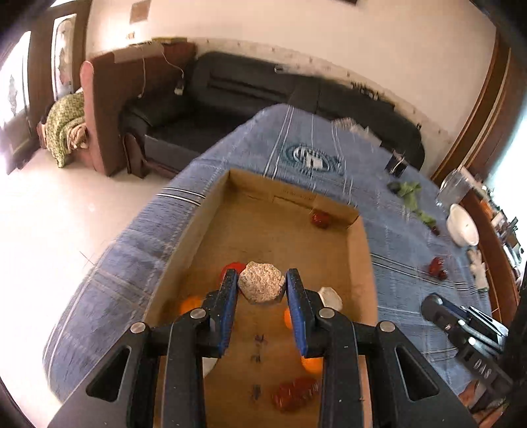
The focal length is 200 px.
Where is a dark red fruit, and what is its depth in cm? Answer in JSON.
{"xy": [321, 219], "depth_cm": 27.7}
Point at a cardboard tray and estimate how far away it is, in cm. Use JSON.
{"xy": [198, 237], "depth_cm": 21.1}
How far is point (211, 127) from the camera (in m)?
1.133
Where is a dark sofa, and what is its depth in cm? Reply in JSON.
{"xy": [250, 89], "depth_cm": 116.0}
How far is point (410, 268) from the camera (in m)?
0.280
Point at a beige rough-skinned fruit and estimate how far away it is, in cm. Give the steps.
Position in the image: (262, 286)
Edge pixels: (258, 304), (264, 263)
Apparent span = √((264 - 258)² + (304 - 263)²) = 41 px
Actual span ≈ 2.5 cm
Distance from the camera = focal length · actual span / apparent span = 200 · 2.5 / 41 = 12.2 cm
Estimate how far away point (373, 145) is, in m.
0.607
